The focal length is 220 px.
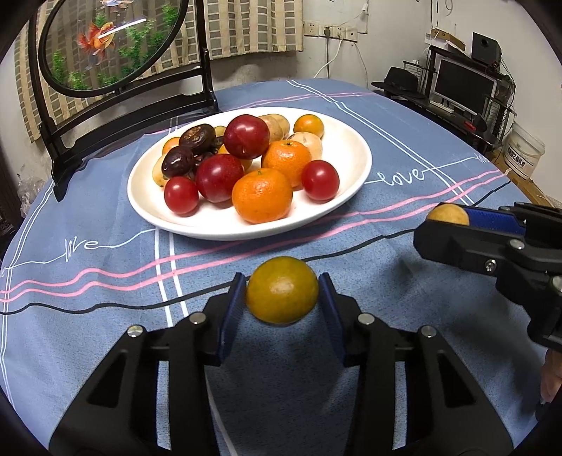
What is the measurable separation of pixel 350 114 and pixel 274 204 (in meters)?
0.279

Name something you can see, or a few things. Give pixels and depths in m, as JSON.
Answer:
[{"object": "bench", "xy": [404, 140], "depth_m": 0.271}, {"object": "greenish-yellow citrus", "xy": [283, 289], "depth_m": 0.103}]

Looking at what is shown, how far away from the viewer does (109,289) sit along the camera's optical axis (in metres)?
0.122

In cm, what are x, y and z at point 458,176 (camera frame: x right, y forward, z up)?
(23.7, 21.1, 6.1)

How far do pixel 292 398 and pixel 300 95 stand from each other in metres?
0.474

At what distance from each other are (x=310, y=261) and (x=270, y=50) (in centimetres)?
91.6

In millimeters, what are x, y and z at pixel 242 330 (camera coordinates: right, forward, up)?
(-24, 118, -65)

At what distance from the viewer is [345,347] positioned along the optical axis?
0.215 ft

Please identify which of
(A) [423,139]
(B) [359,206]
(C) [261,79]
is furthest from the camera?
(C) [261,79]

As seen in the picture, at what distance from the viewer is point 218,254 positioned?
15.3 cm

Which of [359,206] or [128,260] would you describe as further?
[359,206]

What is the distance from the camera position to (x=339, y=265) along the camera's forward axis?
0.146 meters

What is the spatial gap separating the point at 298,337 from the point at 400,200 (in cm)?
15.7

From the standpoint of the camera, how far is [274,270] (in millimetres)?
109

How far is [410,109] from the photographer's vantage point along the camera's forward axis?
1.319ft

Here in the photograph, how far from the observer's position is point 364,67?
0.967m

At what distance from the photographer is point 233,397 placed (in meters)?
0.088

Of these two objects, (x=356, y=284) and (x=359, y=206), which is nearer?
(x=356, y=284)
